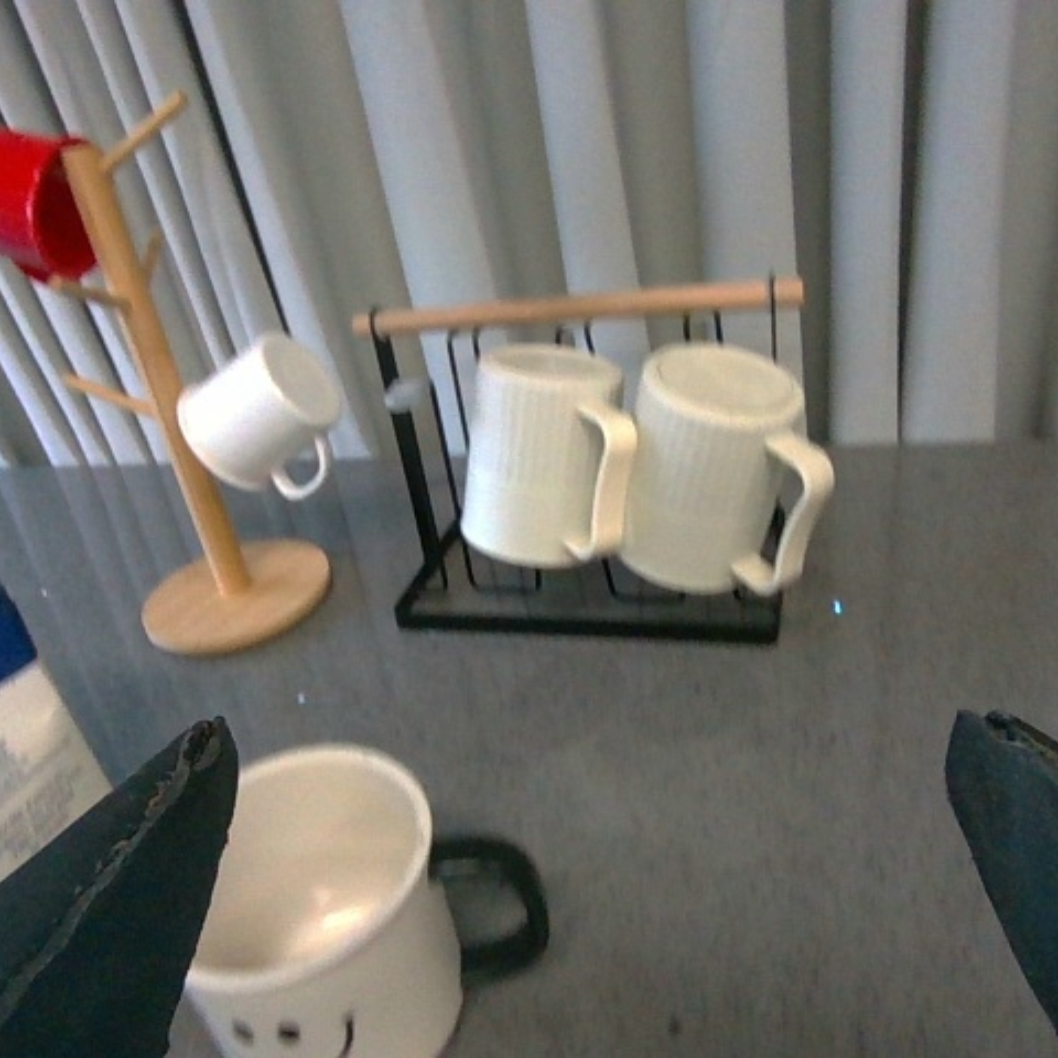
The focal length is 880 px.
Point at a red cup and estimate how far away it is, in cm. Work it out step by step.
Location: (7, 197)
Edge pixels: (12, 131), (12, 258)
Size in pixels = 258 - 131 = 127 px
Actual size ≈ 6.7 cm
Depth = focal length × actual size / size in pixels = 880 × 6.7 / 127 = 46.4 cm
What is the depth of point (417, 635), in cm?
53.7
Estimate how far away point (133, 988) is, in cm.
8.0
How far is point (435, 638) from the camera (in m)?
0.531
